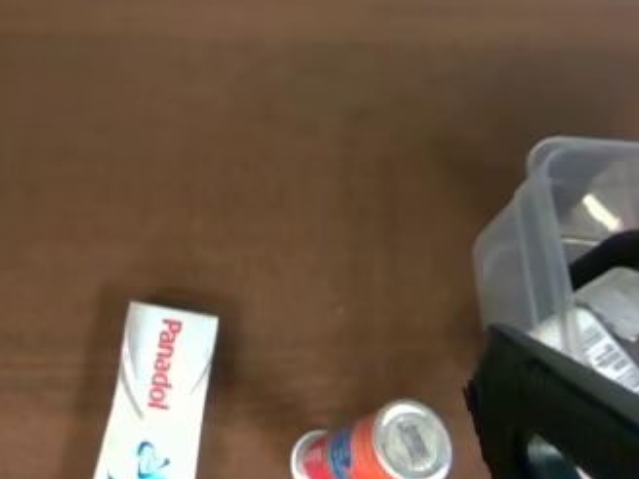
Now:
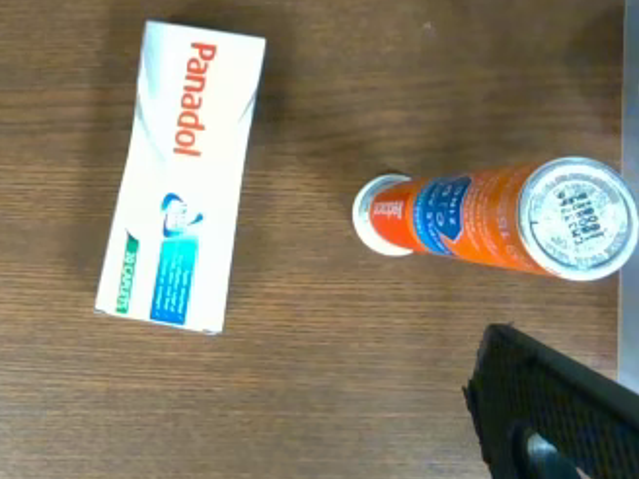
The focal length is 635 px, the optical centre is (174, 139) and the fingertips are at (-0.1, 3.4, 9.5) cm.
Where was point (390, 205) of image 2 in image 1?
[314, 452]
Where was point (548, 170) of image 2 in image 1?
[390, 408]
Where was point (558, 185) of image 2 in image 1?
[397, 420]
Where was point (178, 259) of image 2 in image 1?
out of view
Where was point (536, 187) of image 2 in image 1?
[384, 421]
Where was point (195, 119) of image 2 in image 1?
[165, 379]
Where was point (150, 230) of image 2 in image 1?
[127, 473]
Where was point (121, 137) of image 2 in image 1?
[107, 395]
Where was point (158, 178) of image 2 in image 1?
[135, 428]
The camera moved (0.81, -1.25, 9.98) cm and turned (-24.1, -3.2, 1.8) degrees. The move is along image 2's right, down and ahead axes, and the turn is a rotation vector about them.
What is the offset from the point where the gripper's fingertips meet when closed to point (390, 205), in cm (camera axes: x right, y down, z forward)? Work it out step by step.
Match in image 1: (314, 452)
Lens distortion: small
Without the rotation = (314, 452) rotated by (24.1, 3.2, -1.8) degrees = (341, 160)
Parallax in x = 341 − 390 = -49 px
Pixels from centre = 341 − 174 = 167 px
Depth = (focal length × move right − pixels from centre × move ahead) / parallax = (635 × 0.81 − 167 × 9.98) / (-49) = (514.35 − 1666.66) / (-49) = -1152.31 / (-49) = 23.5 cm
Right of the camera = (x − centre x) × depth / focal length = (390 − 174) × 23.5 / 635 = 8.0 cm
Down from the camera = (y − centre y) × depth / focal length = (205 − 139) × 23.5 / 635 = 2.4 cm
From the fingertips = (right, down, depth) − fingertips = (8.0, 2.4, 23.5) − (-0.1, 3.4, 9.5) = (8.1, -1.0, 14.0) cm
If I closed now, would that point be between the fingertips? no
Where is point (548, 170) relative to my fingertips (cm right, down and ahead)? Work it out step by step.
Match in image 1: (390, 408)
Lens distortion: small
Without the rotation = (390, 408) rotated by (24.1, 3.2, -1.8) degrees = (416, 122)
Parallax in x = 416 − 548 = -132 px
Pixels from centre = 416 − 174 = 242 px
Depth = (focal length × move right − pixels from centre × move ahead) / parallax = (635 × 0.81 − 242 × 9.98) / (-132) = (514.35 − 2415.16) / (-132) = -1900.81 / (-132) = 14.4 cm
Right of the camera = (x − centre x) × depth / focal length = (548 − 174) × 14.4 / 635 = 8.5 cm
Down from the camera = (y − centre y) × depth / focal length = (170 − 139) × 14.4 / 635 = 0.7 cm
From the fingertips = (right, down, depth) − fingertips = (8.5, 0.7, 14.4) − (-0.1, 3.4, 9.5) = (8.6, -2.7, 4.9) cm
If I closed now, would that point be between the fingertips? no
